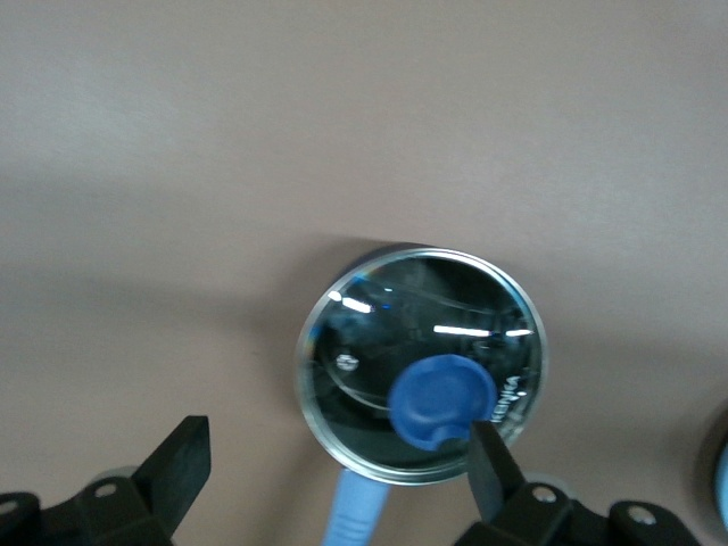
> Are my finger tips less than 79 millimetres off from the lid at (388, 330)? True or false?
False.
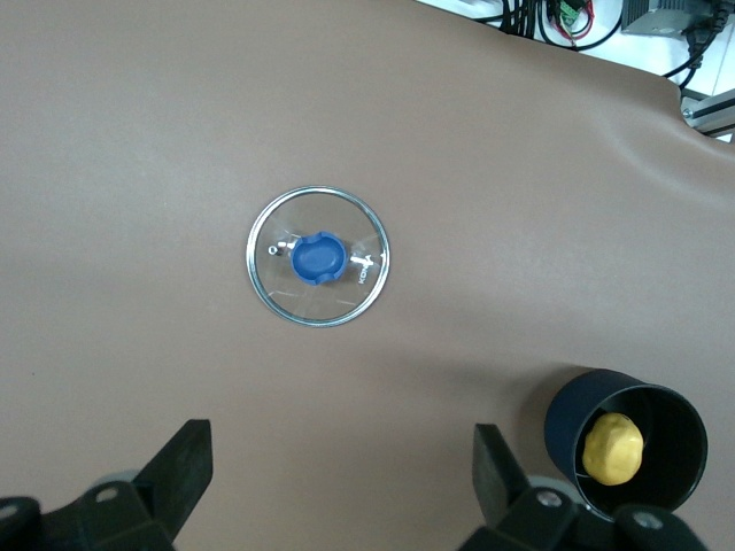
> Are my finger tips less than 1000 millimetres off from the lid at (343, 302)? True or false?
True.
